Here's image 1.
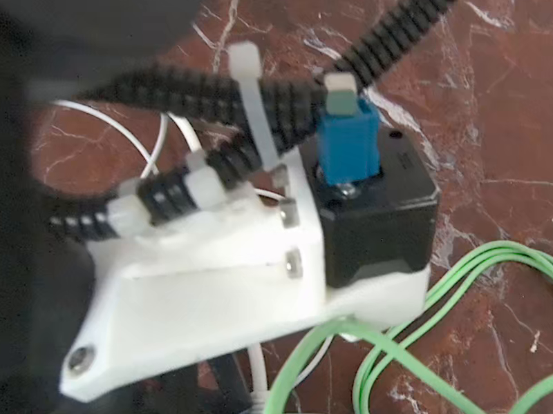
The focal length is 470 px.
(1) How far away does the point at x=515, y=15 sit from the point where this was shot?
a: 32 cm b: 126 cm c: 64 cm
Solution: a
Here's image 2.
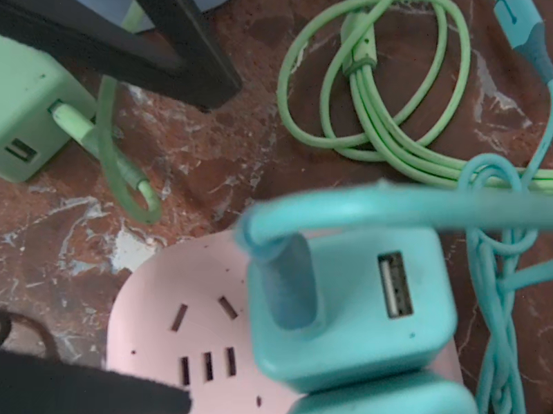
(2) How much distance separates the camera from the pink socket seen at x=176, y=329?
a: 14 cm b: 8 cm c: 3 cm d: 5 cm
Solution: a
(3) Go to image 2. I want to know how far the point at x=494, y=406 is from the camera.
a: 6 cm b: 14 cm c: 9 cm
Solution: b
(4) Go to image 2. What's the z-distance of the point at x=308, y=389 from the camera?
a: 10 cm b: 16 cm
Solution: a
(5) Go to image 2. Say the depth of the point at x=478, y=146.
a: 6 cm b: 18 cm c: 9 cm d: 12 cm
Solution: b
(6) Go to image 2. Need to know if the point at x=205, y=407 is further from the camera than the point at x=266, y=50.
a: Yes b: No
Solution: b
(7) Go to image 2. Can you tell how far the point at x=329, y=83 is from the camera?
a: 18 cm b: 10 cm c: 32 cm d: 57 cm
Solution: a
